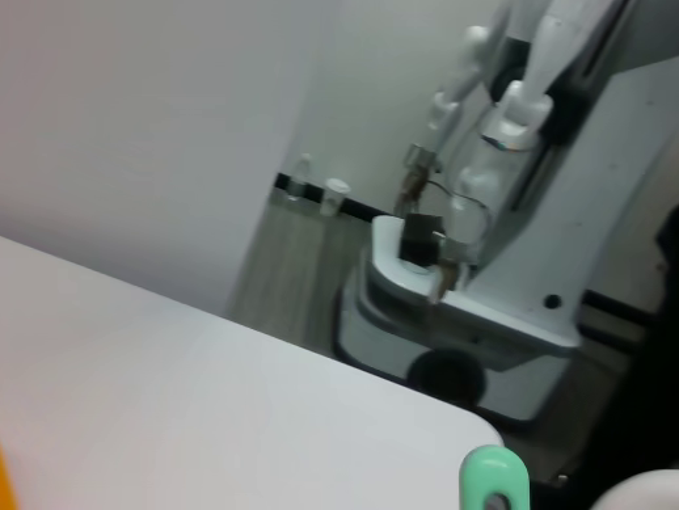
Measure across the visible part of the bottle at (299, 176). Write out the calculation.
True span: about 17.9 cm
Endpoints: (292, 200), (306, 154)
Apparent span = sqrt((306 - 292)^2 + (200 - 154)^2) = 48 px
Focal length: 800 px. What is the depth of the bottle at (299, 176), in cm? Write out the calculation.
Distance from the camera = focal length * true span / apparent span = 800 * 17.9 / 48 = 298.3 cm
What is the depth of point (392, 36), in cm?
267.7
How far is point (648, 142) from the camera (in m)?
1.83
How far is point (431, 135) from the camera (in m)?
2.28
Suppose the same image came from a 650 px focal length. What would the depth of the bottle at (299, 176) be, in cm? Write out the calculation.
Distance from the camera = focal length * true span / apparent span = 650 * 17.9 / 48 = 242.4 cm
